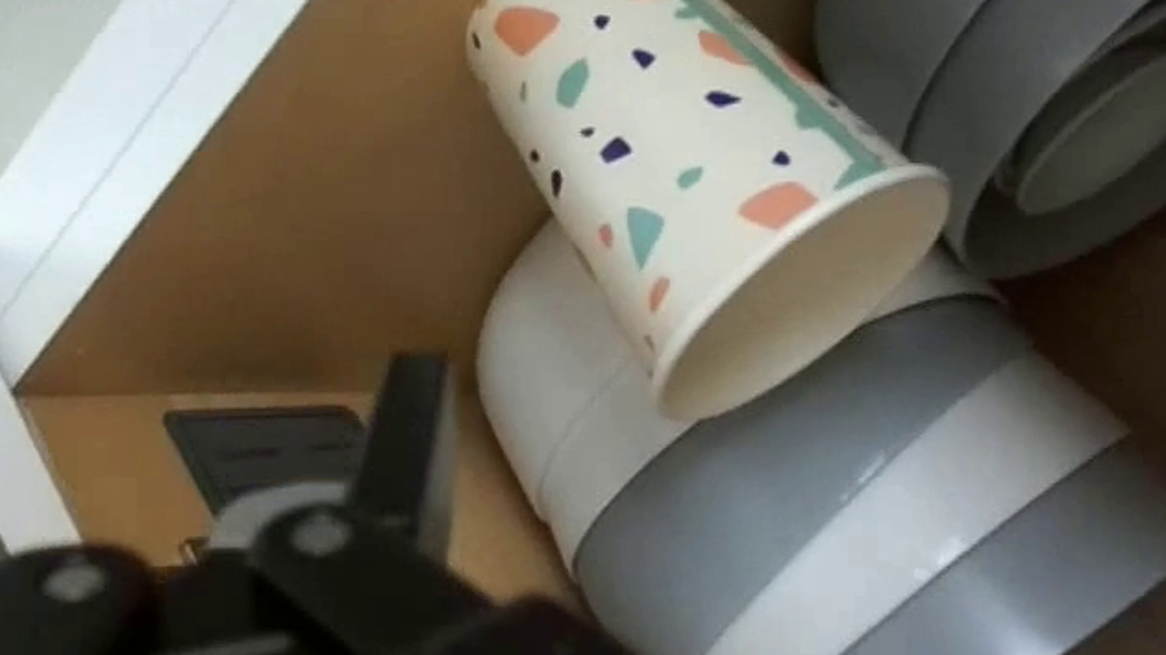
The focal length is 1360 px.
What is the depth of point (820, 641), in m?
0.370
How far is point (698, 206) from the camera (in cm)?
30.3
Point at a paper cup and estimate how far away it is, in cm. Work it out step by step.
Pixel: (744, 211)
Edges: (557, 217), (810, 77)
Apparent span = sqrt((810 - 557)^2 + (217 - 77)^2) = 289 px
Actual span ≈ 6.9 cm
Depth = focal length * actual span / apparent span = 1360 * 6.9 / 289 = 32.5 cm
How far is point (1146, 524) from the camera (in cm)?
36.7
